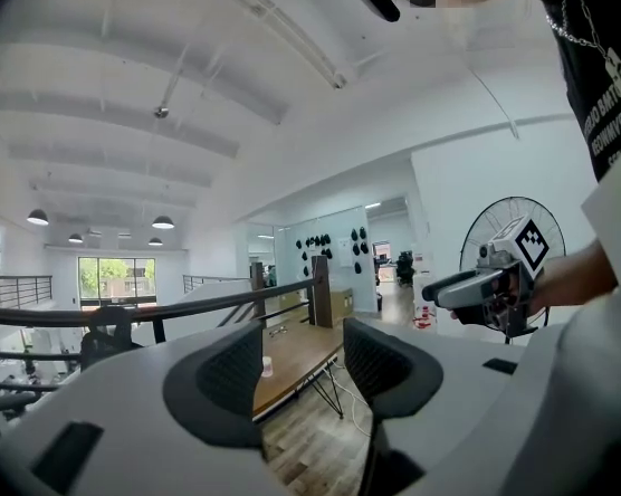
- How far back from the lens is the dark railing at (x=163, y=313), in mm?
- Roughly 730 millimetres.
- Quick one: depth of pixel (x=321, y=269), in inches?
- Close to 79.6 inches.
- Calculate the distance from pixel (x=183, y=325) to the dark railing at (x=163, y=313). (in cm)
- Looks like 154.2 centimetres.
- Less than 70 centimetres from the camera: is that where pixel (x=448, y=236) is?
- Nope.
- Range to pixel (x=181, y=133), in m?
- Pixel (x=181, y=133) sits about 2.276 metres away.
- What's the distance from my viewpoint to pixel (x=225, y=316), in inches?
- About 91.8 inches from the camera.
